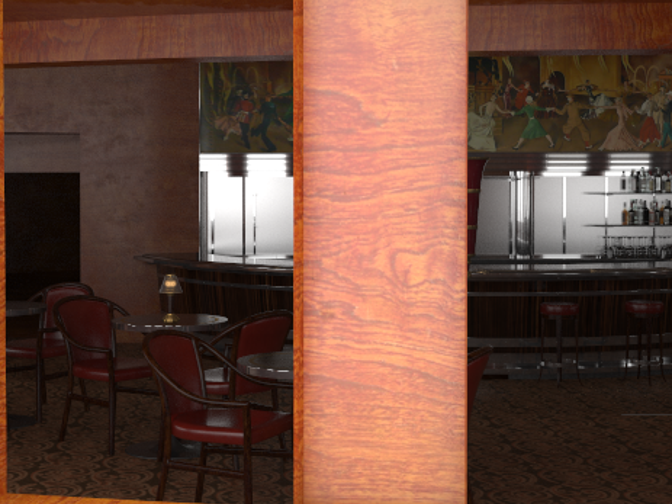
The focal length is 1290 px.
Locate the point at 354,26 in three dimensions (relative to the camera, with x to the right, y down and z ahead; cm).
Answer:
(5, -58, 332)

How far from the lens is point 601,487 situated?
20.8 feet

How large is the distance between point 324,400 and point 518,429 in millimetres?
4589

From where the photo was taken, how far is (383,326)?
11.0 ft

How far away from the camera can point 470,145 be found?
15289 millimetres

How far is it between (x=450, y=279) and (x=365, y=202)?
30 centimetres

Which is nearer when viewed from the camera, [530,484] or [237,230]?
[530,484]

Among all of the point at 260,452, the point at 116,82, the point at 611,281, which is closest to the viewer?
the point at 260,452

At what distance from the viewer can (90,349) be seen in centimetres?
696

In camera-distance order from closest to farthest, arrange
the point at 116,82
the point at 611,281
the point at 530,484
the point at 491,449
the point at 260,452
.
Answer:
the point at 260,452 → the point at 530,484 → the point at 491,449 → the point at 611,281 → the point at 116,82

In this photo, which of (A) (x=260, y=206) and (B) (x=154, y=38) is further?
(A) (x=260, y=206)

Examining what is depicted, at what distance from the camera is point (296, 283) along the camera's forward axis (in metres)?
3.26

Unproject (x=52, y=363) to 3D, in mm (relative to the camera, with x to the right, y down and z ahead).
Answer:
(-2930, 1158, 13199)

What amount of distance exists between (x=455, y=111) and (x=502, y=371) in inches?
365

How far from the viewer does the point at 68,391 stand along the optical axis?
7.24m

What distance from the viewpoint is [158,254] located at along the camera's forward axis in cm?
1462

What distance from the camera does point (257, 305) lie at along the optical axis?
13230 millimetres

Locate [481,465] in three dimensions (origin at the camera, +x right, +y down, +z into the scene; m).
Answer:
(0.75, 1.11, 6.78)

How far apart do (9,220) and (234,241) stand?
42.6 feet

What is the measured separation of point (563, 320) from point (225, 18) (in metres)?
7.39

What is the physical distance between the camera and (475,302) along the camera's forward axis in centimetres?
1244

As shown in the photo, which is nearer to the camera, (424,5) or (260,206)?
(424,5)

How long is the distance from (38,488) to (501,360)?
23.2ft
